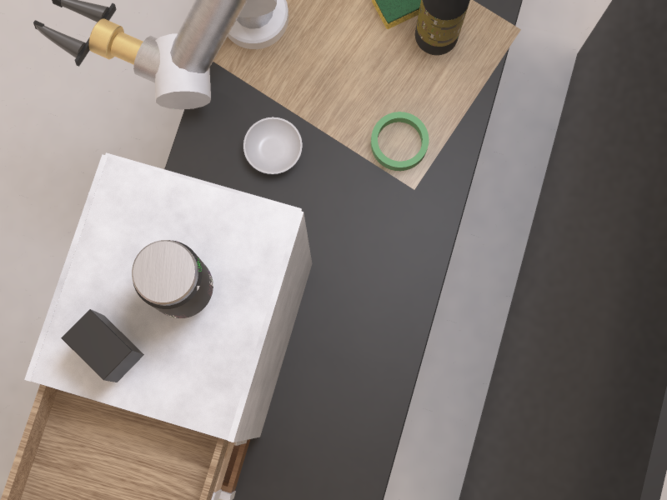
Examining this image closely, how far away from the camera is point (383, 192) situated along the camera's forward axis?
1.645 m

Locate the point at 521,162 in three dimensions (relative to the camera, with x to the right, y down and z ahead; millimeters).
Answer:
(476, -221, 2454)

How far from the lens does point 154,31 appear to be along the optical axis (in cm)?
252.0

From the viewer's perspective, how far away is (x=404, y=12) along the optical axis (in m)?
1.666

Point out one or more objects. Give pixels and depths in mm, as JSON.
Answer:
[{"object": "jar", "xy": [172, 278], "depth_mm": 1080}]

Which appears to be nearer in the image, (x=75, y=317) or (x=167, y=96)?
(x=75, y=317)

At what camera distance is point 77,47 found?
157.6cm

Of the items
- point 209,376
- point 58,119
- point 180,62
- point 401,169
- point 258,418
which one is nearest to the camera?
point 209,376

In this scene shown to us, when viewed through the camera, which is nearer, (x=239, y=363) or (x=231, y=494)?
(x=239, y=363)

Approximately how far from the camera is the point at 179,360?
1.190m

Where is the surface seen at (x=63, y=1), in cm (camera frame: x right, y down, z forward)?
(-44.9, -41.5, 161.4)

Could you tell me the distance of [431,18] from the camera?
1551 mm

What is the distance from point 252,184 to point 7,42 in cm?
120.0

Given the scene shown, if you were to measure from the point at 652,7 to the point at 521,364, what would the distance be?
73.9 cm

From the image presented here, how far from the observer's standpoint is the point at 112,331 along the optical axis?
3.701 ft

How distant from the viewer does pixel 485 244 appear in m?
2.418

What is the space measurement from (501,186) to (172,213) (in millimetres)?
1378

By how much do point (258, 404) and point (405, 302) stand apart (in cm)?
35.2
